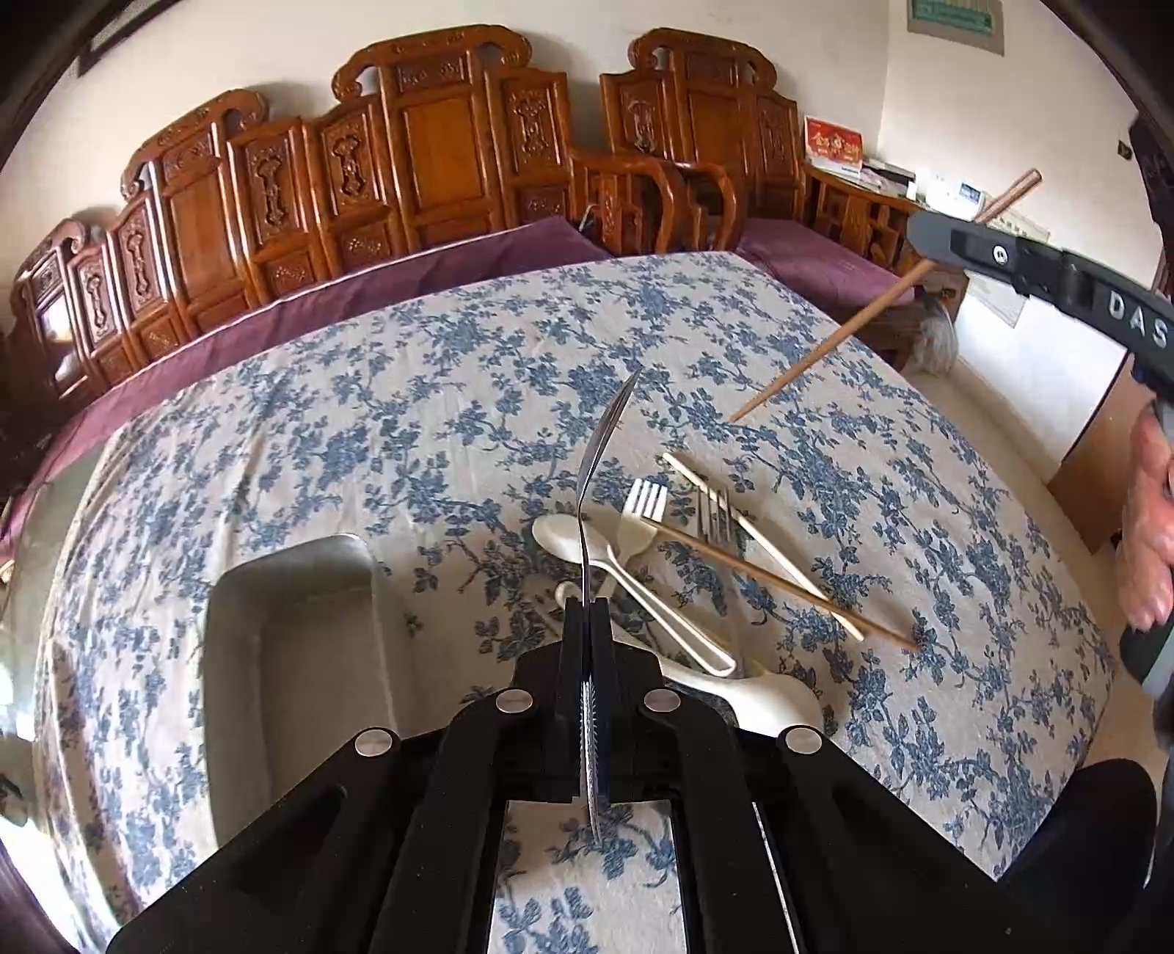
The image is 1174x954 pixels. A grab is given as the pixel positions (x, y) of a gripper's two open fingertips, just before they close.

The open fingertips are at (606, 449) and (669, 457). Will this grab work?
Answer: No

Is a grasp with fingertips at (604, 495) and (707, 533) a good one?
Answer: Yes

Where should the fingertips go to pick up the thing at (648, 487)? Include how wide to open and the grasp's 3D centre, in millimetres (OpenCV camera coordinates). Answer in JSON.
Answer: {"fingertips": [[605, 509], [696, 524]], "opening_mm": 61, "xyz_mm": [42, 11, 295]}

